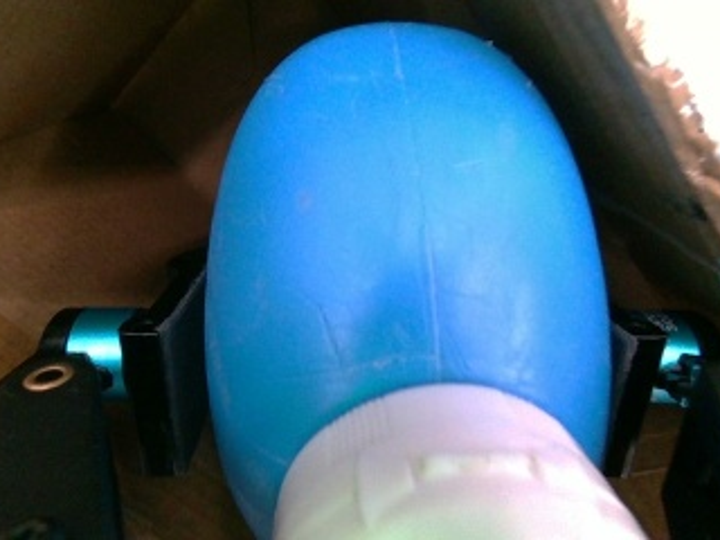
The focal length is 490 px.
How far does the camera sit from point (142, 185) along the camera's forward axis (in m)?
0.154

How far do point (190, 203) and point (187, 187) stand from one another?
0.013 metres

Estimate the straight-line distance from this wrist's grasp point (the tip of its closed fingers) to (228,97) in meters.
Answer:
0.119

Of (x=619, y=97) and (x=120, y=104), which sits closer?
(x=619, y=97)

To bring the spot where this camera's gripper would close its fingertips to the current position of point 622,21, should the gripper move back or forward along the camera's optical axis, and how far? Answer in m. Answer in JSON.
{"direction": "back", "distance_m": 0.064}

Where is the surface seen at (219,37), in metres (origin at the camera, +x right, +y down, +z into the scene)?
(-0.053, -0.088, 0.180)

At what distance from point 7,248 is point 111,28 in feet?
0.220

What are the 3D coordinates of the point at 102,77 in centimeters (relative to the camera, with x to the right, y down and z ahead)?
(-8.0, -5.9, 14.5)

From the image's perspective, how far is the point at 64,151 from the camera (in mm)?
130

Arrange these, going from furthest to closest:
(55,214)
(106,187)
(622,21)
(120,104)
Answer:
(120,104)
(106,187)
(55,214)
(622,21)

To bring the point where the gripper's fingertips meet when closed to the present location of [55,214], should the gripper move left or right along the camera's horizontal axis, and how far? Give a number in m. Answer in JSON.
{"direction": "left", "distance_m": 0.072}

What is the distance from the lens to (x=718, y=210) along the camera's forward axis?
0.197 feet

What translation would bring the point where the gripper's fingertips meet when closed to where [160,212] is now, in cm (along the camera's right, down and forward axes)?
(-6.5, -2.6, 3.7)

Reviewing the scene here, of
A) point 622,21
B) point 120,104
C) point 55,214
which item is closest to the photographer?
point 622,21

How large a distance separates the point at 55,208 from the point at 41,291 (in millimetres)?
38

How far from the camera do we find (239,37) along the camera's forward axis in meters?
0.181

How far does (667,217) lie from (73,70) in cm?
13.2

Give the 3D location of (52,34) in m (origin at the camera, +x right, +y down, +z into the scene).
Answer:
(-0.062, -0.047, 0.093)

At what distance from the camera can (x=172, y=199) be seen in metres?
0.165

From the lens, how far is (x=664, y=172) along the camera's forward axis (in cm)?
6.3

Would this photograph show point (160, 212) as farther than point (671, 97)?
Yes

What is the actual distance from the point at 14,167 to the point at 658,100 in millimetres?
124

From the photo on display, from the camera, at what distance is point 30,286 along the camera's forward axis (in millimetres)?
79

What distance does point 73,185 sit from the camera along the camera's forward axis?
0.122 m

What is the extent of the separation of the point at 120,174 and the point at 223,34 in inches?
2.80

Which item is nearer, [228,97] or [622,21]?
[622,21]

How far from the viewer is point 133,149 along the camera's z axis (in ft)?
0.558
